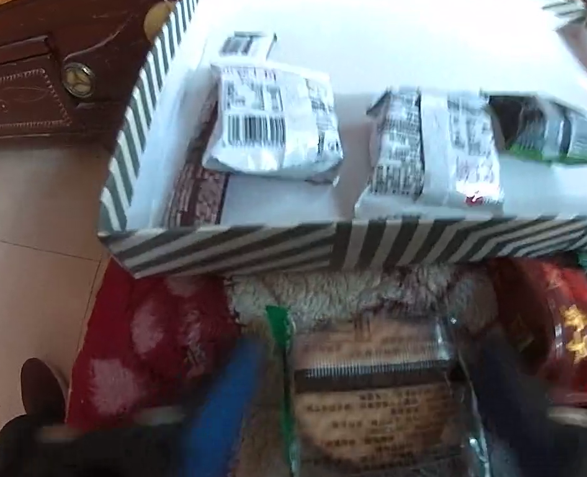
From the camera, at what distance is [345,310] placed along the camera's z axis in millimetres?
138

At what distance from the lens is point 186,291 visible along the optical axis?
0.484 ft

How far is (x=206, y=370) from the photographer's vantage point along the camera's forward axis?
13.1cm

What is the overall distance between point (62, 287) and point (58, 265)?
0.143ft

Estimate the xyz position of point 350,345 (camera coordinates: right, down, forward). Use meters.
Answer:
(0.016, 0.032, 0.110)

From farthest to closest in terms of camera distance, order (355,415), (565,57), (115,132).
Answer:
(115,132) > (565,57) > (355,415)

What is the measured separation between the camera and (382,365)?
0.344 ft

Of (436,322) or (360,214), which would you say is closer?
(436,322)

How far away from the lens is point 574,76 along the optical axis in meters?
0.208

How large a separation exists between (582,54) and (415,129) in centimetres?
23.5

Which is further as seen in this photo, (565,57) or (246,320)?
(565,57)

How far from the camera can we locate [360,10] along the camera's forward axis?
0.729 ft

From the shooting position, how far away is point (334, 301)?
0.141 metres

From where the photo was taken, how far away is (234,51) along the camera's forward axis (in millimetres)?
191

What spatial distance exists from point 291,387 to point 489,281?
0.298 ft

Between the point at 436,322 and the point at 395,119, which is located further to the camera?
the point at 395,119

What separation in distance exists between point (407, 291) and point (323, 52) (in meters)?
0.142

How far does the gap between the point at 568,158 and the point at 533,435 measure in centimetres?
14.1

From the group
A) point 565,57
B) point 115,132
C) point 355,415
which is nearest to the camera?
point 355,415

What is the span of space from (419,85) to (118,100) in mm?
502

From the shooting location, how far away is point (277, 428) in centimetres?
11.7

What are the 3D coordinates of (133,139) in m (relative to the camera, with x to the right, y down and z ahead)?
(-0.063, -0.037, 0.136)

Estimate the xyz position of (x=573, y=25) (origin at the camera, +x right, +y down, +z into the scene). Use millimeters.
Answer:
(236, -194, 230)
